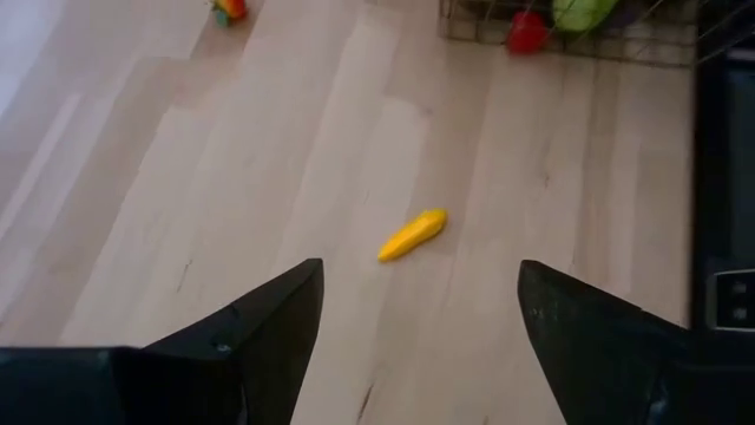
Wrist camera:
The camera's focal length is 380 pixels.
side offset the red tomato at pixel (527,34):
Right by 124 mm
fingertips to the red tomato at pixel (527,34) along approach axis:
289 mm
